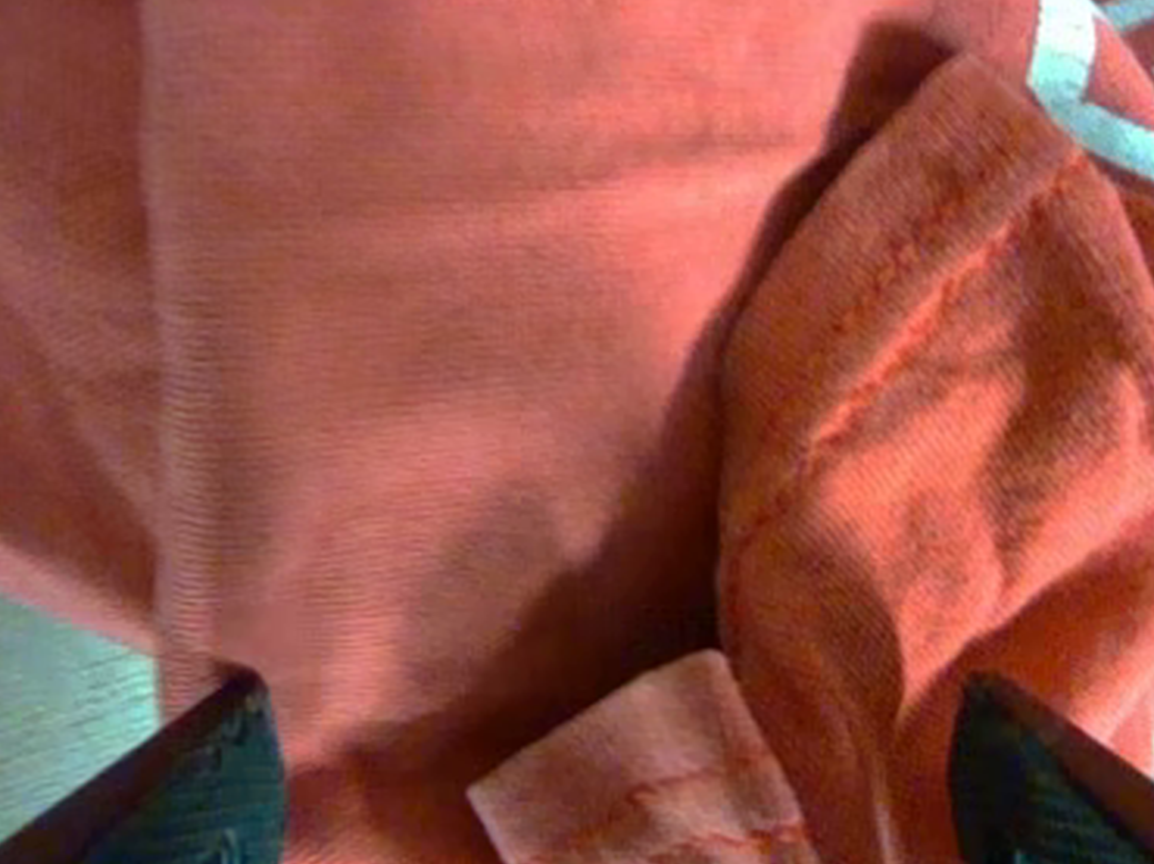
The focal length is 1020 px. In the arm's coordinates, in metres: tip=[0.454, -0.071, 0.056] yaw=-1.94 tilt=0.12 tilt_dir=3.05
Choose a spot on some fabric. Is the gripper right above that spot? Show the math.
Fabric: at (484, 257)
Going straight down, the gripper lands at: (613, 727)
Gap right in the picture ≈ -0.011 m
Gap up in the picture ≈ 0.040 m
Picture right, in the arm's axes = (cos(yaw), sin(yaw)) = (cos(-1.94), sin(-1.94)) = (-0.361, -0.933)
Picture up, in the arm's axes = (-sin(yaw), cos(yaw)) = (0.933, -0.361)
Move = gap right × picture right + gap up × picture up = -0.011 × (-0.361, -0.933) + 0.040 × (0.933, -0.361) = (0.041, -0.004) m
Target = tip + move = (0.454, -0.071) + (0.041, -0.004) = (0.495, -0.075) m
Length of the move = √(0.041² + (-0.004)²) = 0.041 m
Lined up (within 0.02 m)? 0.041 ≥ 0.02, so no
